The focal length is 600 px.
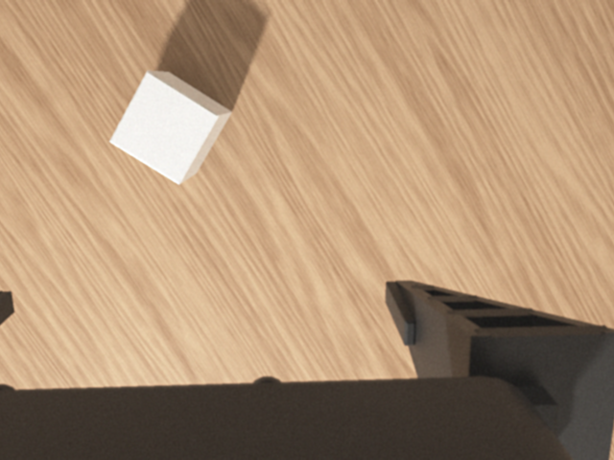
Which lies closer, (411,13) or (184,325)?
(411,13)

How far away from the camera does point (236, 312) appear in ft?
0.73

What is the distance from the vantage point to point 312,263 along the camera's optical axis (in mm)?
216

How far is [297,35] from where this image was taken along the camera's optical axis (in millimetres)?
198

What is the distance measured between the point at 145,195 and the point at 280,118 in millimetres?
56

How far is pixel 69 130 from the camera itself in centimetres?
20.8

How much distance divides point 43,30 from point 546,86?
0.554ft

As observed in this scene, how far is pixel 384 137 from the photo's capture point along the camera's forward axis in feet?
0.67

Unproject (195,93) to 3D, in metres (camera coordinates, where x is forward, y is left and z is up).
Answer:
(0.193, 0.036, 0.044)

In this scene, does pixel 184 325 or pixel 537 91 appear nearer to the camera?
pixel 537 91

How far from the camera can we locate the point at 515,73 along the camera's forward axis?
19.8 cm

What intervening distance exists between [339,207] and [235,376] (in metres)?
0.08

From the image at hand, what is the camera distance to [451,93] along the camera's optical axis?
20.0 cm

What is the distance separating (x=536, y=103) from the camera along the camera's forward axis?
0.656 ft

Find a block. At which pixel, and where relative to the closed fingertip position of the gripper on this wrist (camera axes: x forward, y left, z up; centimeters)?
(170,126), offset (4.5, 1.7, 4.7)

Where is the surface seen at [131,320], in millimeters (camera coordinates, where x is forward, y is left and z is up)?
(224, 66, -34)

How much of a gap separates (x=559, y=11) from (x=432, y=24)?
0.132ft
